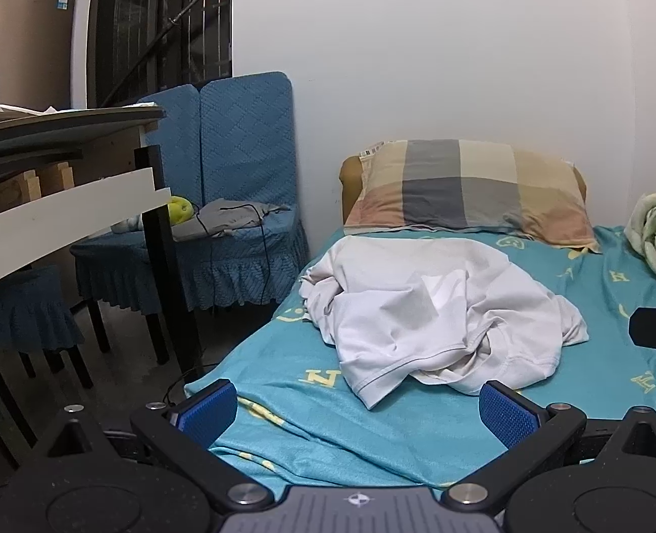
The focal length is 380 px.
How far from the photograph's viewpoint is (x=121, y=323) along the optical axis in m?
1.436

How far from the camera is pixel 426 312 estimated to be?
1.474 ft

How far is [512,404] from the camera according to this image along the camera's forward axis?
106mm

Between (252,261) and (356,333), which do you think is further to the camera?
(252,261)

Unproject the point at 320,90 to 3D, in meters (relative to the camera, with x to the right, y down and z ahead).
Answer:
(-0.035, -0.644, 1.274)

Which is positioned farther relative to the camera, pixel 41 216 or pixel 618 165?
pixel 618 165

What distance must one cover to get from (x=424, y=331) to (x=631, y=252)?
733mm

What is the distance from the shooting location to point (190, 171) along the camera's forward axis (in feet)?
4.347

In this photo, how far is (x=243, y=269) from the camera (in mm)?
1068

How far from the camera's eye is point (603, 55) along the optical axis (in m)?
0.950

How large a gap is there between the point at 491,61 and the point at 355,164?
0.620 metres

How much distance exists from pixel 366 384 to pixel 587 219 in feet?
3.093

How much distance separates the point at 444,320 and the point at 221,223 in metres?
0.754

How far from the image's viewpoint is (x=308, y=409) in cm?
35.3

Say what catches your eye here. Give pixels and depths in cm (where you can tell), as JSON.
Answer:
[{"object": "checked pillow", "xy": [466, 189], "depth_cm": 99.9}, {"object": "crumpled white T-shirt", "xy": [432, 315], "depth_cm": 45.6}, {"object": "teal bed sheet", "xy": [406, 446], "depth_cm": 30.6}, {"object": "table", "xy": [53, 189]}, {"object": "bed stand blue-covered chairs", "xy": [248, 143], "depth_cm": 132.5}]

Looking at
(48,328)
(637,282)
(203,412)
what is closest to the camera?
(203,412)

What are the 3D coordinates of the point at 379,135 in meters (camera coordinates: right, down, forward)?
(0.175, -0.465, 1.275)

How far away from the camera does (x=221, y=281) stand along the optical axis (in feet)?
3.545
